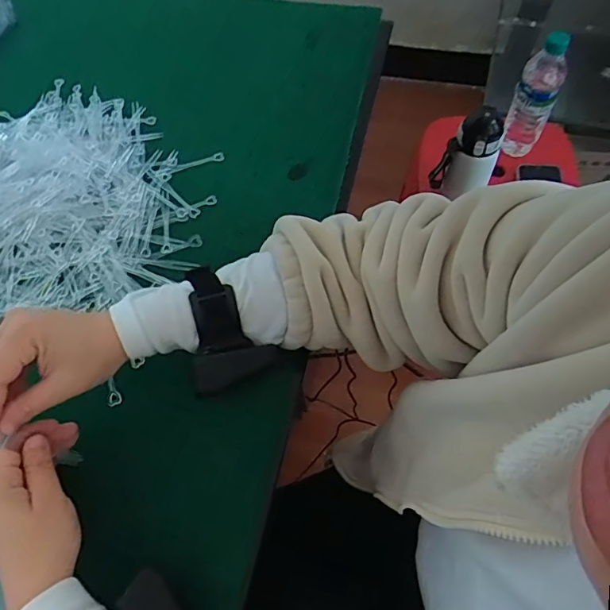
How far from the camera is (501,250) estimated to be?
0.31m

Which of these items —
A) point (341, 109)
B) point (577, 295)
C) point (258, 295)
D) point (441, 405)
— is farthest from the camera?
point (341, 109)

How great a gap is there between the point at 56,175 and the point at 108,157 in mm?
58

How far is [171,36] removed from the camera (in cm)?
78.8

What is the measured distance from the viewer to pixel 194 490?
19.87 inches

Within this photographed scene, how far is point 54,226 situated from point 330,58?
0.49 meters

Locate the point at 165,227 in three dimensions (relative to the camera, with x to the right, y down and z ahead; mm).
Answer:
(-144, -80, 515)

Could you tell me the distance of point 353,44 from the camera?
722 mm

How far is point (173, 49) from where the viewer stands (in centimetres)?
81.5

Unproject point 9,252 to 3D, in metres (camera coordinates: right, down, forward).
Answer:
(-0.300, -0.053, 0.506)

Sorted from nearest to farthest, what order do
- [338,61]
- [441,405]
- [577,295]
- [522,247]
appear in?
[577,295], [522,247], [441,405], [338,61]

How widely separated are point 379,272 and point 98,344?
214 millimetres

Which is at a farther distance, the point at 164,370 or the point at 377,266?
the point at 164,370

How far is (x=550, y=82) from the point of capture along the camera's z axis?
0.80m

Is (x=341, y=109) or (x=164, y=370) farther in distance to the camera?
(x=341, y=109)

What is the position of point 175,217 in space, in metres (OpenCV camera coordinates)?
(-0.135, -0.092, 0.523)

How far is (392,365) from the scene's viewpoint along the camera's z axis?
1.414 feet

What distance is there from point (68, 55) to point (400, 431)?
0.81m

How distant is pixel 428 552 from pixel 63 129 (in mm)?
566

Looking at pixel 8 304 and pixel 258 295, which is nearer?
pixel 258 295

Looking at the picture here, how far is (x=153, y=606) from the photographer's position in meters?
0.47

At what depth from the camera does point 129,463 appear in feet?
1.61

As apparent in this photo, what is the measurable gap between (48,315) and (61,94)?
39.2 cm
